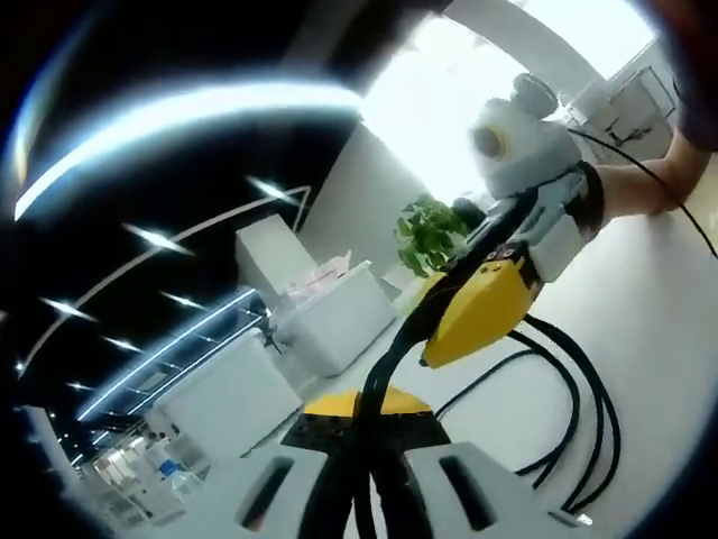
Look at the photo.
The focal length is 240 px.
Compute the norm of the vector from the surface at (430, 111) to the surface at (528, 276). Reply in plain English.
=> Around 265.0 cm.
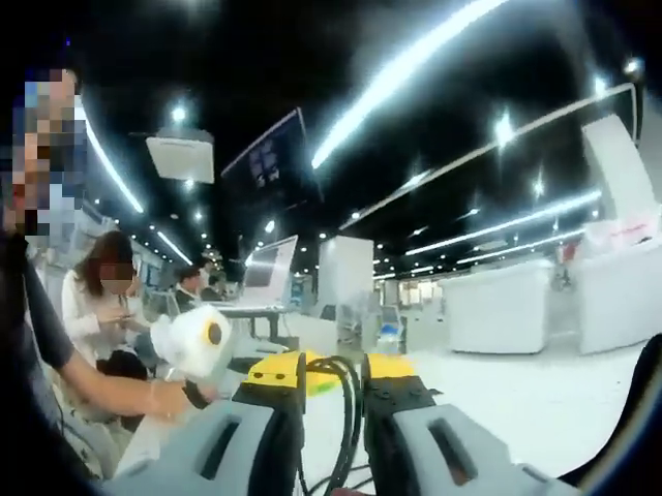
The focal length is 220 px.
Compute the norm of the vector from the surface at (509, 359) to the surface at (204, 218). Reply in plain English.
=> Around 530.8 cm.
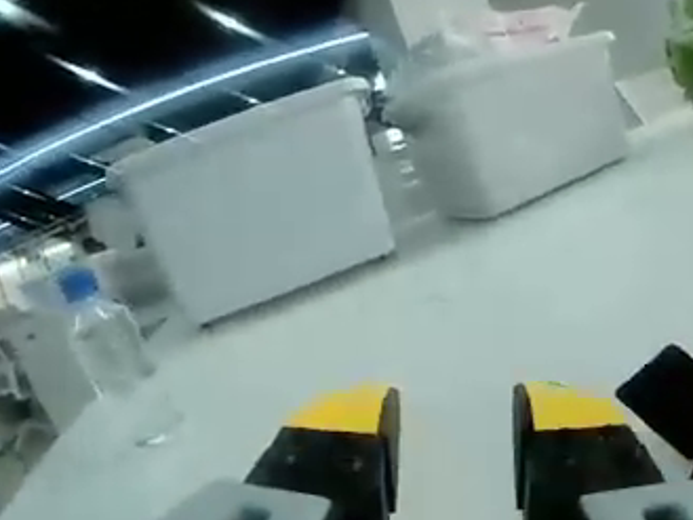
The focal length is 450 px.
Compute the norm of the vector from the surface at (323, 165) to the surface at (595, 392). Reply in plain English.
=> Around 51.7 cm.
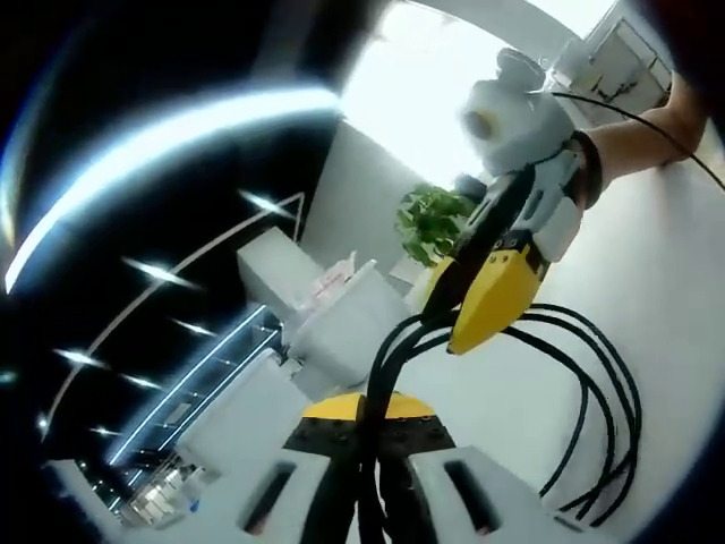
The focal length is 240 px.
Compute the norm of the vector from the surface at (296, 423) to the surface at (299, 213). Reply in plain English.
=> Around 354.4 cm.
